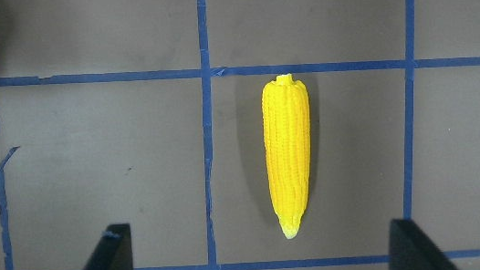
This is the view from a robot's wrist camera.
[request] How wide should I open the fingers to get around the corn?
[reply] 0.048m
